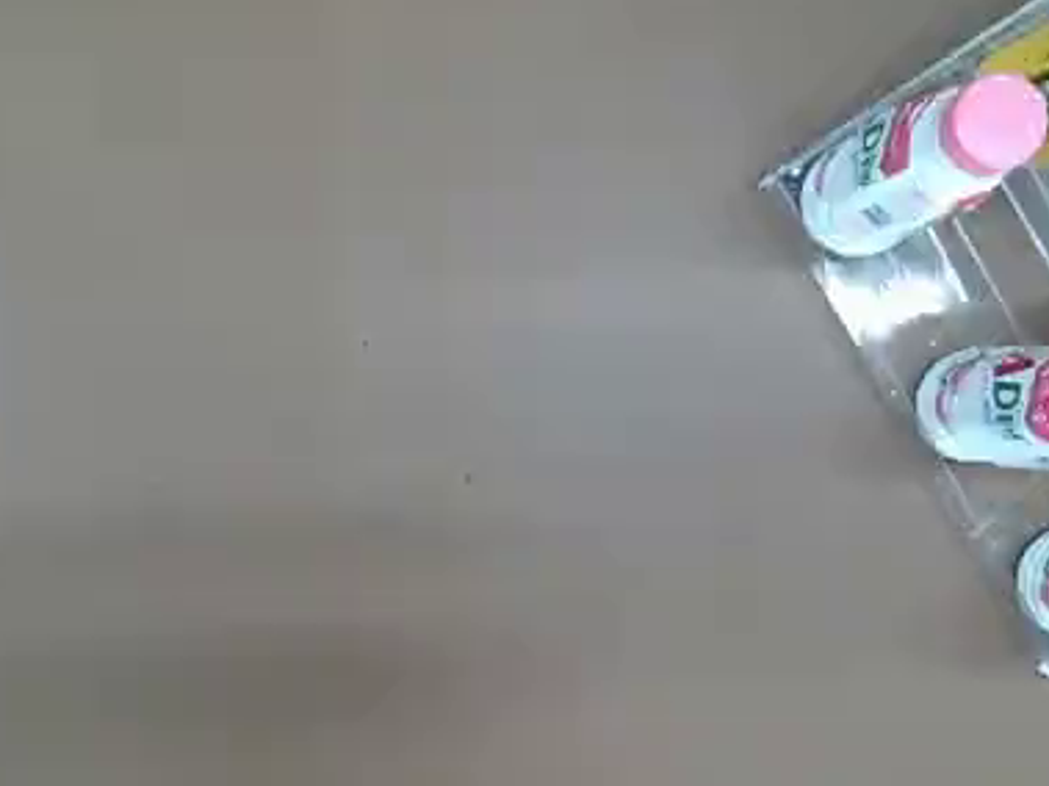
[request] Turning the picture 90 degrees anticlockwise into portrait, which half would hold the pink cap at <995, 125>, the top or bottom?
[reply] top
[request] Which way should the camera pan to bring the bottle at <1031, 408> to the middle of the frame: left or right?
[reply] right
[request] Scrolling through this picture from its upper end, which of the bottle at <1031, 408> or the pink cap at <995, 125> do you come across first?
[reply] the pink cap
